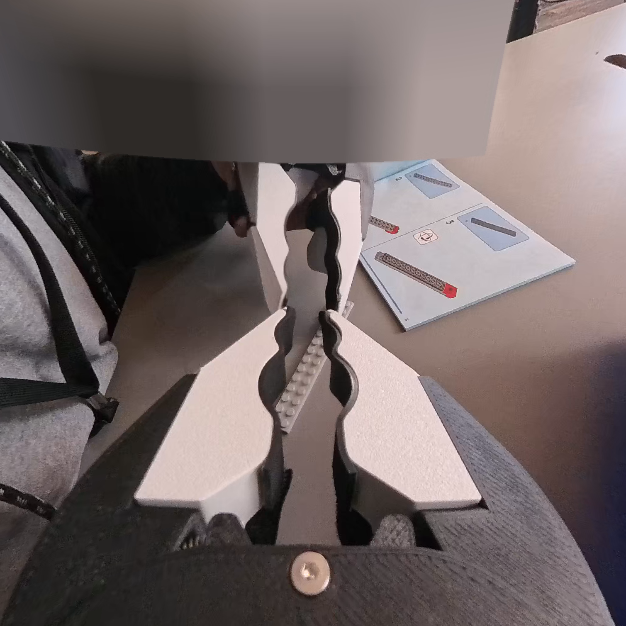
- the surface at (91, 295) distance to camera: 29 cm
- depth at the surface at (438, 573): 5 cm
- farther object (the surface at (268, 182) | the surface at (607, 15)): the surface at (607, 15)
- depth to the surface at (139, 230): 36 cm
- estimated depth of the surface at (274, 505): 18 cm
- camera-to-surface at (157, 398) distance: 25 cm
- estimated 3D distance, the surface at (268, 182) to the surface at (607, 15): 62 cm
